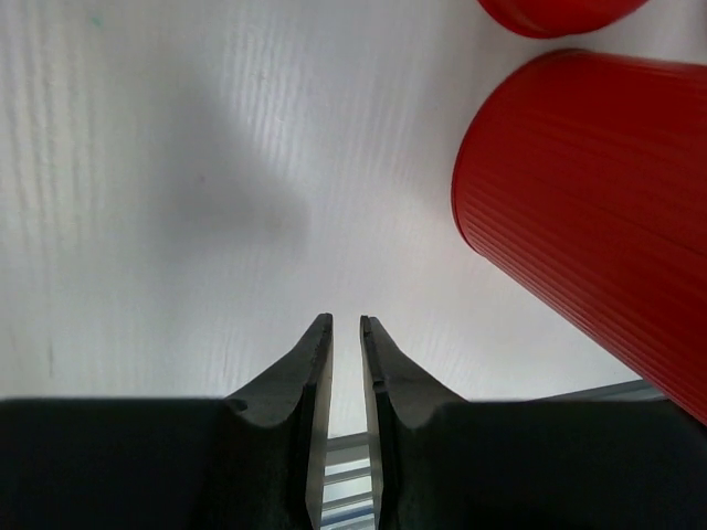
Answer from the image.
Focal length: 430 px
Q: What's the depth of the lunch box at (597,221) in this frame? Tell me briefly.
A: Looks like 0.134m.
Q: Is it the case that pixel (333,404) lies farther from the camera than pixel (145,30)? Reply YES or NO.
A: YES
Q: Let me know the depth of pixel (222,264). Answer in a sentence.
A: I'd estimate 0.174m.
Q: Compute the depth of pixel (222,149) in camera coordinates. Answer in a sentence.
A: That's 0.152m.
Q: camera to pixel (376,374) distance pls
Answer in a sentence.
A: I'd say 0.092m.
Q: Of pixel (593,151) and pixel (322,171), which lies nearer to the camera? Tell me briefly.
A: Closer: pixel (593,151)
